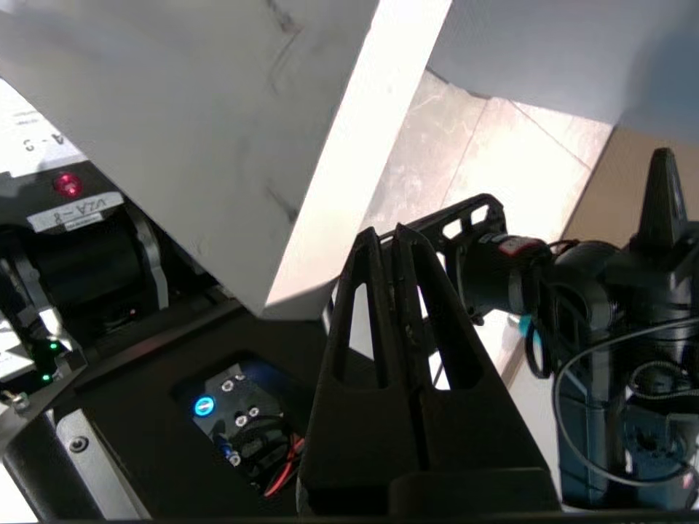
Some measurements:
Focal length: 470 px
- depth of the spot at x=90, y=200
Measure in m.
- 0.566 metres
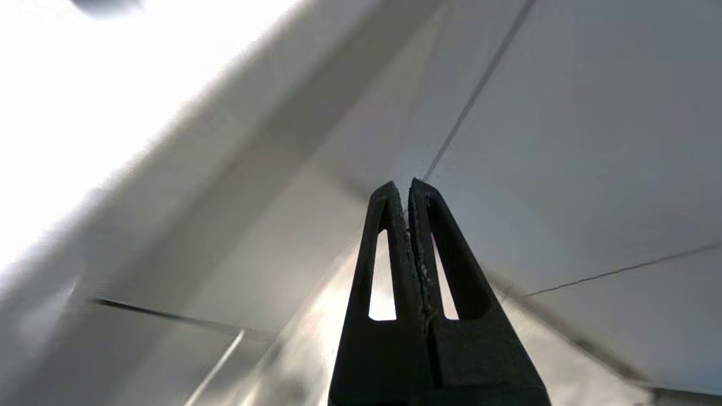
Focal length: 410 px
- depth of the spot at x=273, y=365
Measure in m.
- 0.879 metres
